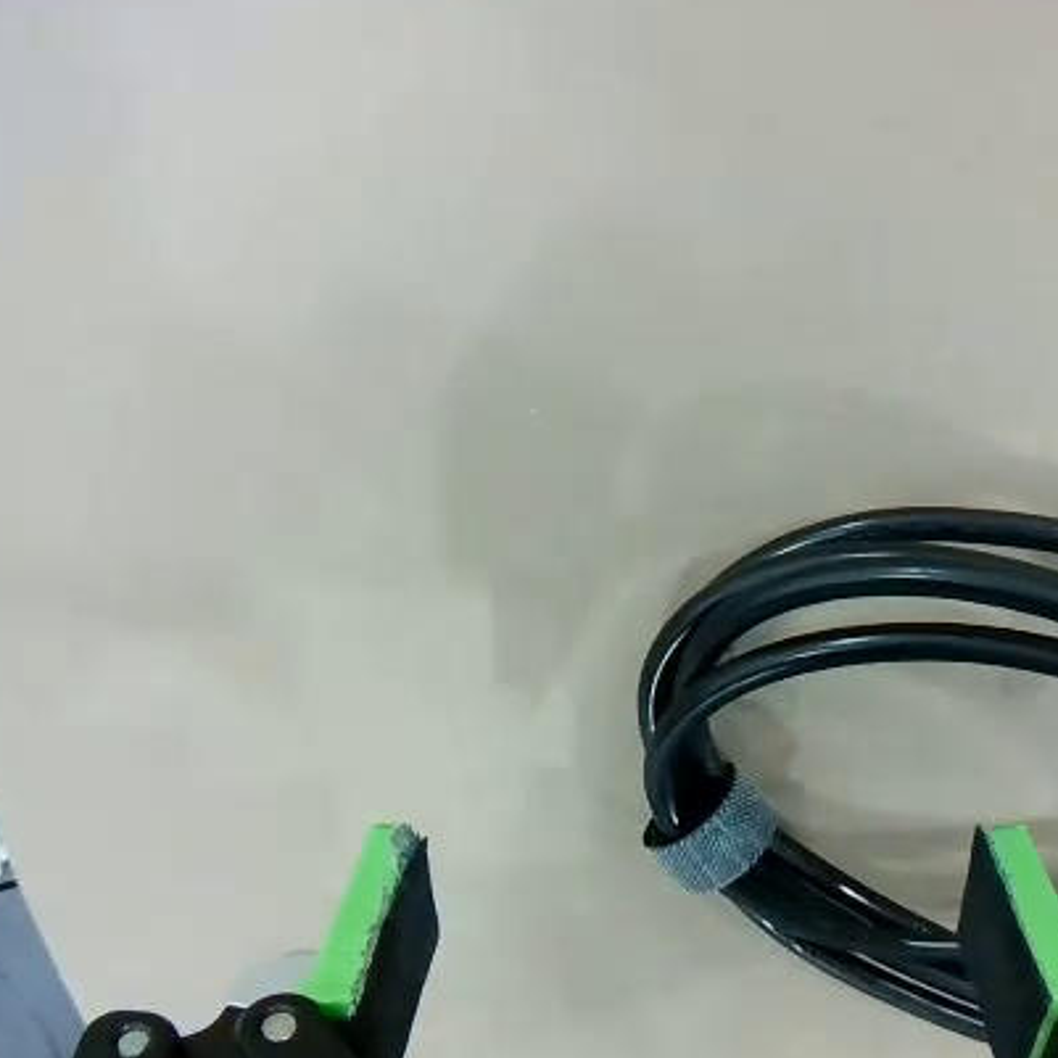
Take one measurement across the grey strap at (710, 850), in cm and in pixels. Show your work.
True size ~ 2.1 cm
Edges: (675, 879), (769, 803)
Size in pixels = sqrt((769 - 675)**2 + (879 - 803)**2) = 121 px
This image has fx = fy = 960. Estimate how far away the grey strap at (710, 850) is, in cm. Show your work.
Depth = focal length * true size / size in pixels = 960 * 2.1 / 121 = 16.7 cm
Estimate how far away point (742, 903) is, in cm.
17.5
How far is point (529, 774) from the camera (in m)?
0.182
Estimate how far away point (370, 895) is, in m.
0.117
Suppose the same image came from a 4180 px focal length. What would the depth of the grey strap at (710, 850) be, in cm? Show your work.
Depth = focal length * true size / size in pixels = 4180 * 2.1 / 121 = 72.5 cm
